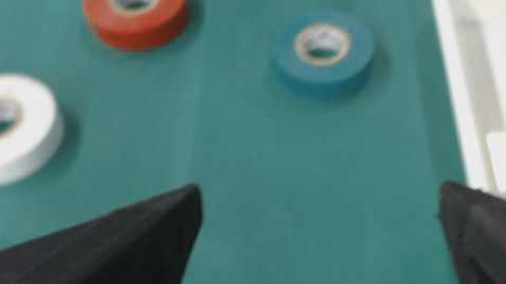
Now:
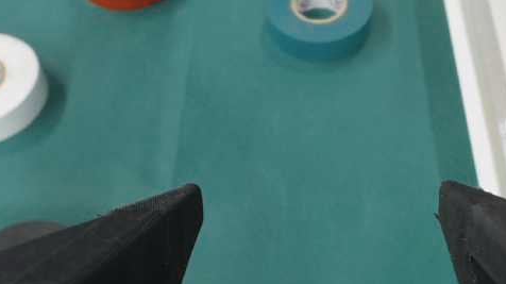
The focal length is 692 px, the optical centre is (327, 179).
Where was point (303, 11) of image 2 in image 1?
[307, 52]
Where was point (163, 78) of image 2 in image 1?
[173, 116]
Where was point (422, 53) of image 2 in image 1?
[422, 92]
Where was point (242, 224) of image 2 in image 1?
[251, 259]
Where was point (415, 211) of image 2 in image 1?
[416, 245]
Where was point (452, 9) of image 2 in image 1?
[450, 50]
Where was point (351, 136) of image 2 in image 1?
[354, 173]
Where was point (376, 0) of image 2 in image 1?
[377, 40]
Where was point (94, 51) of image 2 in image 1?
[106, 91]
